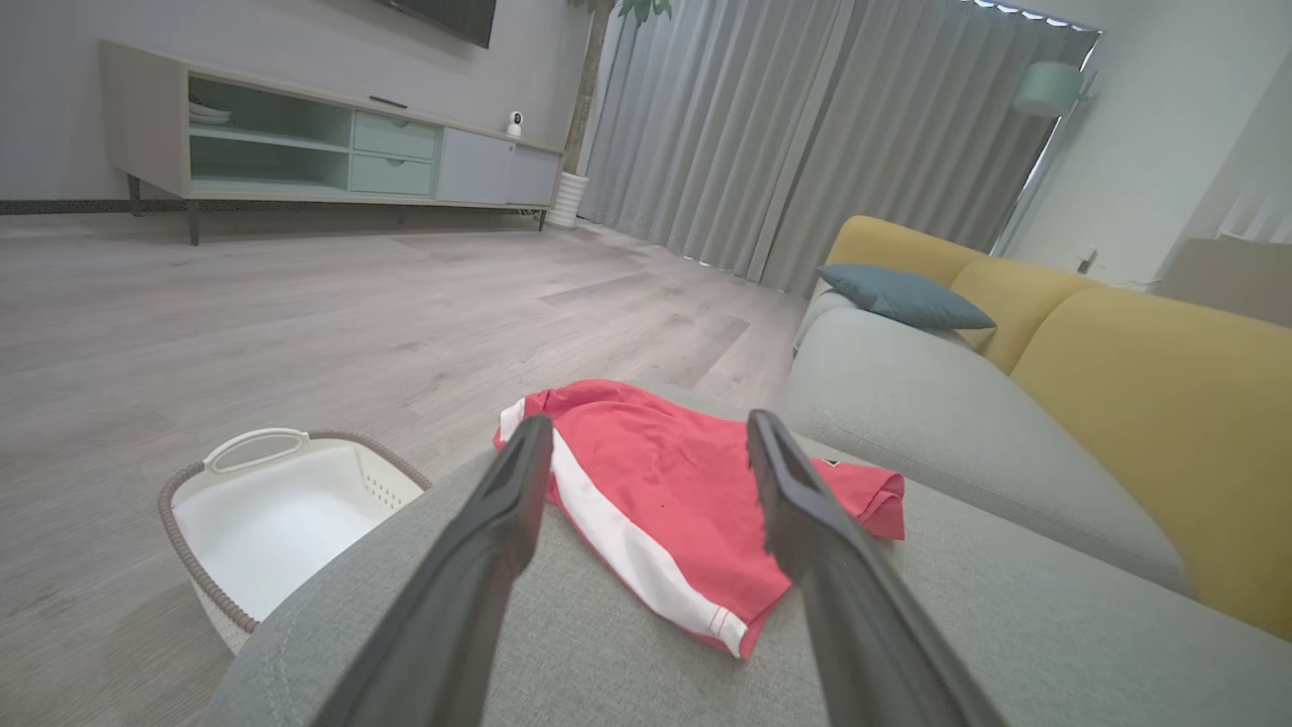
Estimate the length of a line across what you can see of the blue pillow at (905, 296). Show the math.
Real size ≈ 64.3 cm
Edges: (819, 268), (993, 326)
Apparent size = √((993 − 819)² + (326 − 268)²) = 183 px
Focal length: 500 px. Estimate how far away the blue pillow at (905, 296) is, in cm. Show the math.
Depth = focal length × real size / apparent size = 500 × 64.3 / 183 = 175.7 cm
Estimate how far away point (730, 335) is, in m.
2.226
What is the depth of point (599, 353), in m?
1.599
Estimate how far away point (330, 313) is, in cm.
131.6
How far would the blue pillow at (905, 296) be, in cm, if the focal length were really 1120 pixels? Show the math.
Depth = focal length × real size / apparent size = 1120 × 64.3 / 183 = 393.5 cm
